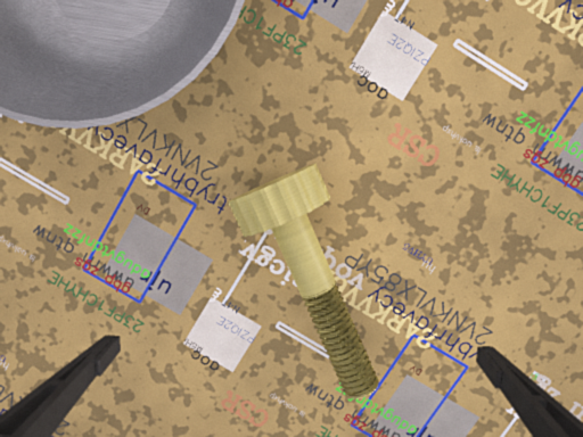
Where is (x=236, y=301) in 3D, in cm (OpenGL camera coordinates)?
(-3.2, -4.7, -26.8)

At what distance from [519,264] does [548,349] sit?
54 mm

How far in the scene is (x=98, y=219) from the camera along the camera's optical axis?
0.864ft

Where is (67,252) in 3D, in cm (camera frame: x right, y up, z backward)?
(-12.8, -1.9, -26.7)

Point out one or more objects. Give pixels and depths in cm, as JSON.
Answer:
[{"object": "bolt", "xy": [309, 268], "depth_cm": 22.9}]

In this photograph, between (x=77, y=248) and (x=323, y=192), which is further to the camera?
(x=77, y=248)

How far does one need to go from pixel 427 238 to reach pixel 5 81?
226 mm

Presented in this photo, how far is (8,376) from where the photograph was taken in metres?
0.279

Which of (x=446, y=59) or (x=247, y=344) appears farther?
(x=247, y=344)

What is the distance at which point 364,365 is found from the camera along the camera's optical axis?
9.46 inches

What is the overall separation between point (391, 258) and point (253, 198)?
0.307 feet

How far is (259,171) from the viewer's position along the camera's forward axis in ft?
0.842

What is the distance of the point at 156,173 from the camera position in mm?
259

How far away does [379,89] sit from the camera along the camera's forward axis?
24.8cm

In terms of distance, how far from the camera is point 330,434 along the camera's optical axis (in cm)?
27.9

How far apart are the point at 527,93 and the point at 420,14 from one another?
7.0 centimetres

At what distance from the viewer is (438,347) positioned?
0.881 feet

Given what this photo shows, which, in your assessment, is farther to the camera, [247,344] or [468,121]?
[247,344]
